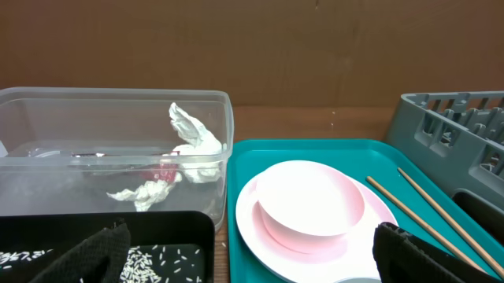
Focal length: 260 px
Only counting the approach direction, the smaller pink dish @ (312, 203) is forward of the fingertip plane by 170 mm.
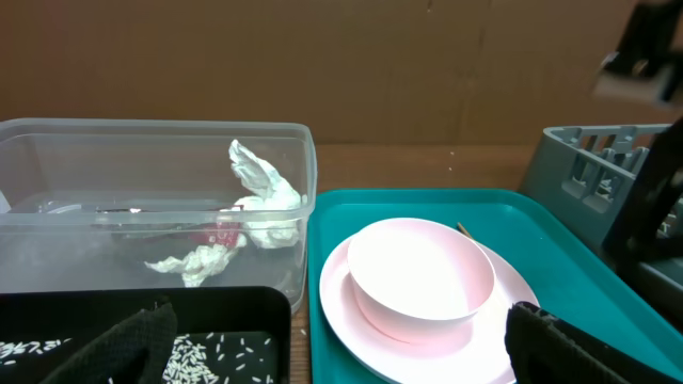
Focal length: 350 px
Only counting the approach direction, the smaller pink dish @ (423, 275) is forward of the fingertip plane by 188 mm.
